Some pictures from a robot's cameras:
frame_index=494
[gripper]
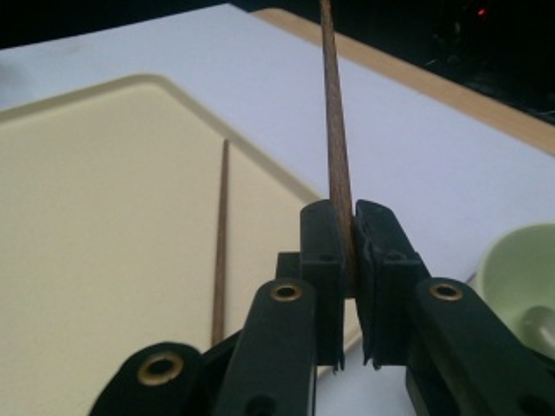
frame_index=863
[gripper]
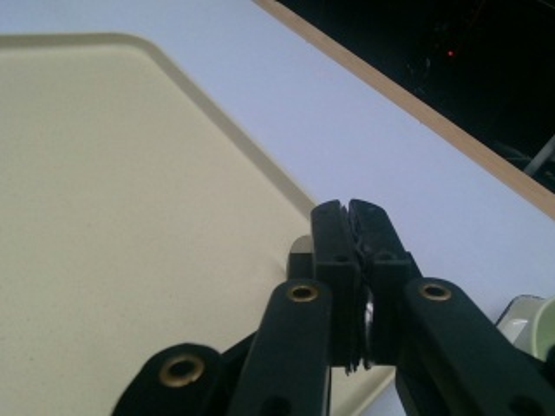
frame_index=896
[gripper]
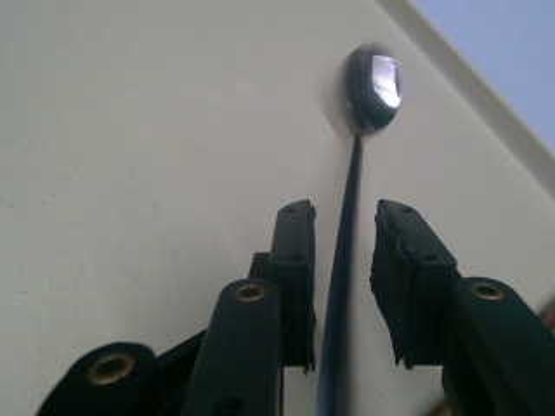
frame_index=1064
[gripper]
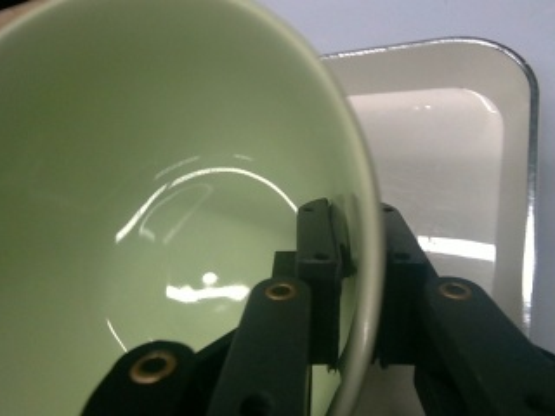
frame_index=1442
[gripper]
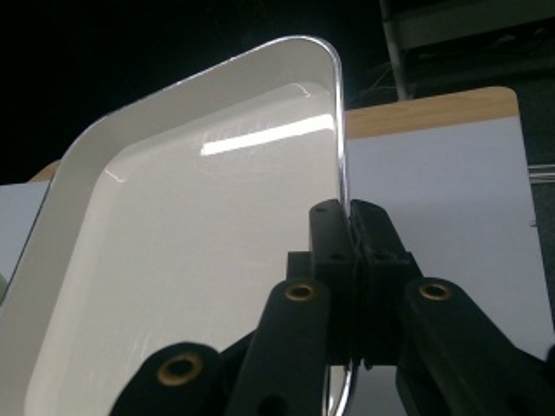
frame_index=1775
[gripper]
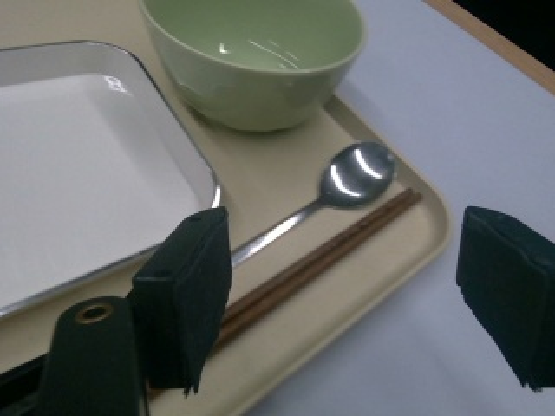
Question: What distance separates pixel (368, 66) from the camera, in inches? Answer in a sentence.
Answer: The range from the camera to pixel (368, 66) is 12.2 in.

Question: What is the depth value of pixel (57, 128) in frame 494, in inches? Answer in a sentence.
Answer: Pixel (57, 128) in frame 494 has a depth from the camera of 14.9 in.

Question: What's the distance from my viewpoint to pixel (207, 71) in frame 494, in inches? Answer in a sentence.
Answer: Along the camera's viewing axis, pixel (207, 71) in frame 494 is 18.4 in out.

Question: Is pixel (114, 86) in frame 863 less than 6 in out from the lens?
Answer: no

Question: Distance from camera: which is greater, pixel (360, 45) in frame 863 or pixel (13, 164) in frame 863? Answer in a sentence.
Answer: Between pixel (360, 45) in frame 863 and pixel (13, 164) in frame 863, the object deeper in the scene is pixel (360, 45) in frame 863.

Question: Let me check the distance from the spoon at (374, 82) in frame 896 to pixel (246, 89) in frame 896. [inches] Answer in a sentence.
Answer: Measured point to point, the spoon at (374, 82) in frame 896 and pixel (246, 89) in frame 896 are 2.3 in apart.

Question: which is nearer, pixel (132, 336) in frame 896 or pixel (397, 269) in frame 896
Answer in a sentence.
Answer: When pixel (132, 336) in frame 896 and pixel (397, 269) in frame 896 are compared by distance to the camera, the closer is pixel (397, 269) in frame 896.

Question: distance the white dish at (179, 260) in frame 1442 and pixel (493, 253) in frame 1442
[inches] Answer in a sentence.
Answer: A string stretched from the white dish at (179, 260) in frame 1442 to pixel (493, 253) in frame 1442 would measure 7.2 in.

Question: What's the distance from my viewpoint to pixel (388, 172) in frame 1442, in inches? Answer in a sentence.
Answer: The range from the camera to pixel (388, 172) in frame 1442 is 12.4 in.

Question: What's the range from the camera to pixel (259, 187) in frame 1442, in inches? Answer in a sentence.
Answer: From where the picture was taken, pixel (259, 187) in frame 1442 is about 7.7 in away.

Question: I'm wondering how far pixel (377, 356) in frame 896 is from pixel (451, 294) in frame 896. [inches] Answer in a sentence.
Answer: A straight line from pixel (451, 294) in frame 896 to pixel (377, 356) in frame 896 would be 2.5 in long.

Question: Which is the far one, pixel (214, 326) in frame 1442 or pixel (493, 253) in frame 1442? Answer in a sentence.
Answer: Of pixel (214, 326) in frame 1442 and pixel (493, 253) in frame 1442, the more remote from the camera is pixel (493, 253) in frame 1442.

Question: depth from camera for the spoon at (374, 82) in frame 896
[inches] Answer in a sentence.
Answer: As far as I can tell, the spoon at (374, 82) in frame 896 is 6.7 in from the camera.

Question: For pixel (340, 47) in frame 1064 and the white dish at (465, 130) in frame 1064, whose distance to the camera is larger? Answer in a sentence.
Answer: For pixel (340, 47) in frame 1064 versus the white dish at (465, 130) in frame 1064, the deeper object is pixel (340, 47) in frame 1064.

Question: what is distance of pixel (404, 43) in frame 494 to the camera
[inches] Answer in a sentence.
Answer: The estimated depth of pixel (404, 43) in frame 494 from the camera is 61.2 in.

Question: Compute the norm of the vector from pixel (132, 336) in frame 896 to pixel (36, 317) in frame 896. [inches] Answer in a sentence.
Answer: Pixel (132, 336) in frame 896 and pixel (36, 317) in frame 896 sit about 1.1 in from each other.

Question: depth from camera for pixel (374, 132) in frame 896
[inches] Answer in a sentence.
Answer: Seen from the camera, pixel (374, 132) in frame 896 lies at a depth of 6.9 in.

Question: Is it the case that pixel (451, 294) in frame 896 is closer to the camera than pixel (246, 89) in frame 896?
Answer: yes

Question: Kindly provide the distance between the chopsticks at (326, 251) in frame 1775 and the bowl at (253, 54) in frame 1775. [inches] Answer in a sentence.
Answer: Going straight from the chopsticks at (326, 251) in frame 1775 to the bowl at (253, 54) in frame 1775 covers 6.5 in.

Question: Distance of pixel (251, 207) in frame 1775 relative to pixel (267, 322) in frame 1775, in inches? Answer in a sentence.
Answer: The distance separating pixel (267, 322) in frame 1775 and pixel (251, 207) in frame 1775 is roughly 2.5 in.

